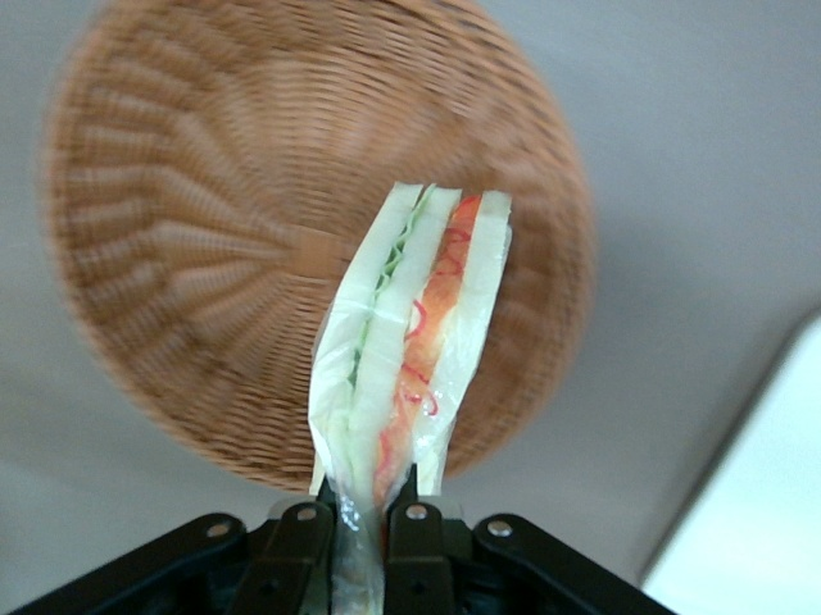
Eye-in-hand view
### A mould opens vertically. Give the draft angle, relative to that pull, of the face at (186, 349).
33°.

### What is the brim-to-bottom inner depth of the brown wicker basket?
4.9 centimeters.

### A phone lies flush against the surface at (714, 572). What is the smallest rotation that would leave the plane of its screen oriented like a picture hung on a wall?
89°.

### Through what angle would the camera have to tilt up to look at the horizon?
68°.

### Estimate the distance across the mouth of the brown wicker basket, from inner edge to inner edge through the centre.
28.0 centimeters.

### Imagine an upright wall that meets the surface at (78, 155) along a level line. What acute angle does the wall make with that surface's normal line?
62°.

